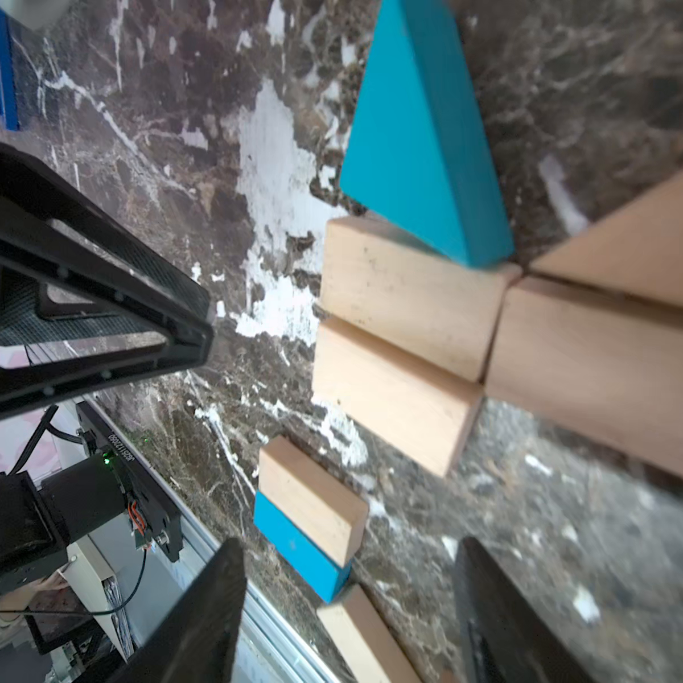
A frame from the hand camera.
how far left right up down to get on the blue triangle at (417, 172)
right by 1.5 cm, then up by 8.2 cm
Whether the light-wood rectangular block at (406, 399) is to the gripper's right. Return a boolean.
true
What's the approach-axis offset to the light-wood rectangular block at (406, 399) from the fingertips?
~4.0 cm
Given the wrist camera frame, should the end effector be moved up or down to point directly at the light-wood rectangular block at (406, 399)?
up
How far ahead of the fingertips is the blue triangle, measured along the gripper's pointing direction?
~2.9 cm
